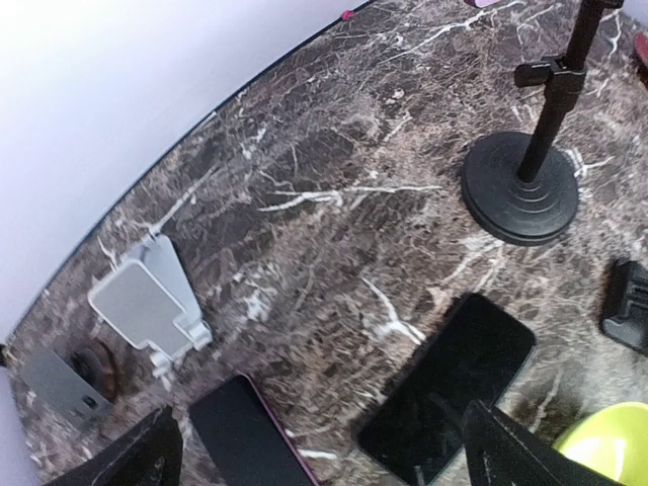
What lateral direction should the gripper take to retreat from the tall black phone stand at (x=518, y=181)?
Left
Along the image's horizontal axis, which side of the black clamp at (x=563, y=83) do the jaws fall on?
Left
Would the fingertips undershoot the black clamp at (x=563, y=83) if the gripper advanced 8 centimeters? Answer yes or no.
Yes
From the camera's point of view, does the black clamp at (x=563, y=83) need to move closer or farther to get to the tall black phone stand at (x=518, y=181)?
Farther
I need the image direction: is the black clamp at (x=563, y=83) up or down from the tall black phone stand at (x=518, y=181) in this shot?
Up
